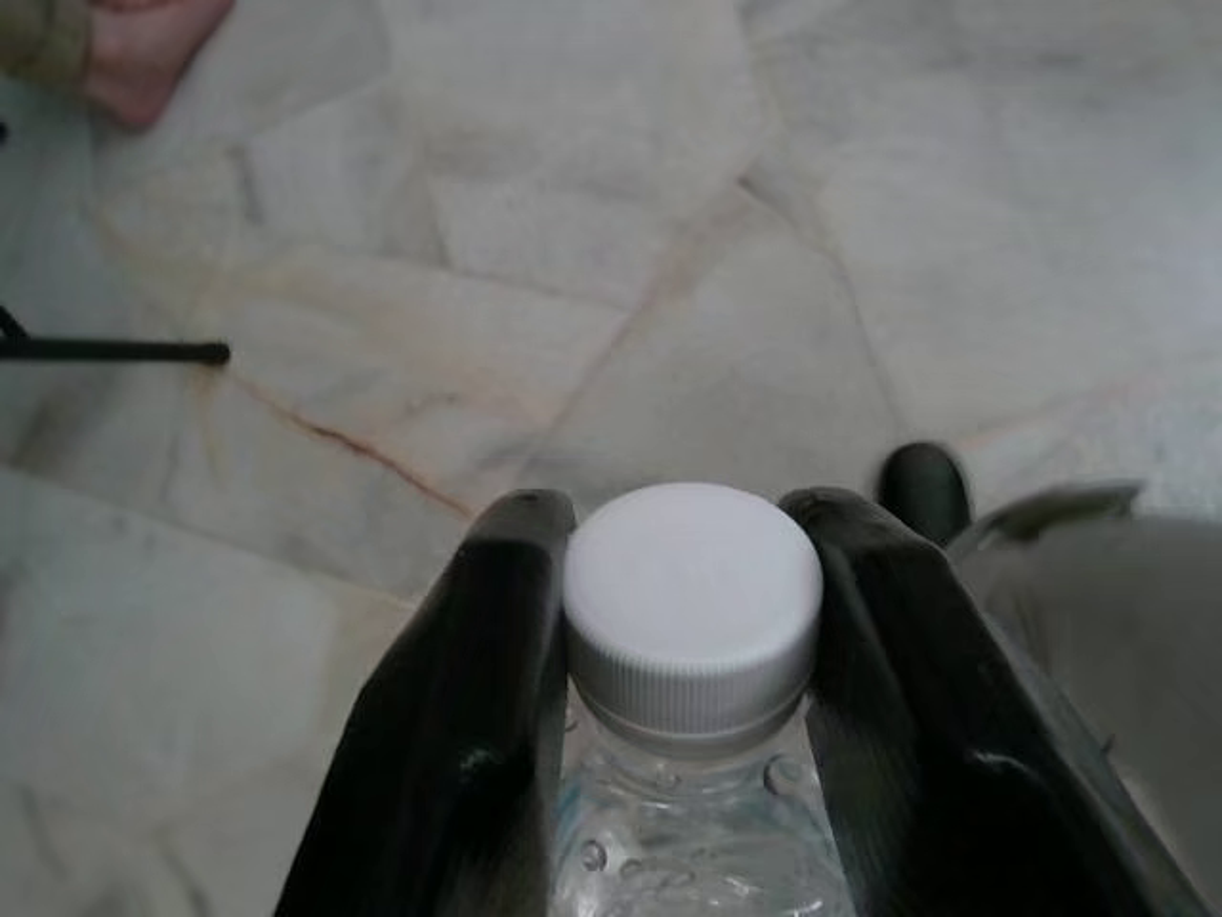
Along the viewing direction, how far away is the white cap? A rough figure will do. Estimated at 0.08 meters.
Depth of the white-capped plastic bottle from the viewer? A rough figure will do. It's roughly 0.08 meters from the lens.
